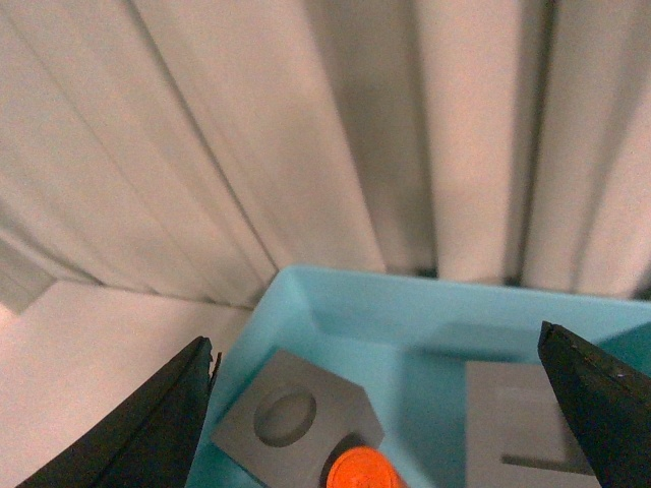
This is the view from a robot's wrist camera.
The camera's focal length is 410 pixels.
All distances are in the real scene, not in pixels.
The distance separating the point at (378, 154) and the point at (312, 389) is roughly 18.4 centimetres.
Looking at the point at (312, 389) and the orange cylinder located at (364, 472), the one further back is the point at (312, 389).
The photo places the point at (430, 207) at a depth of 29.8 centimetres.
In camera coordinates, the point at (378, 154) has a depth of 29.2 centimetres.
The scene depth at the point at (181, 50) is 25.4 centimetres.
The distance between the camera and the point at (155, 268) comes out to 51.0 centimetres.
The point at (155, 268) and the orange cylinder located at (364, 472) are 36.7 centimetres apart.
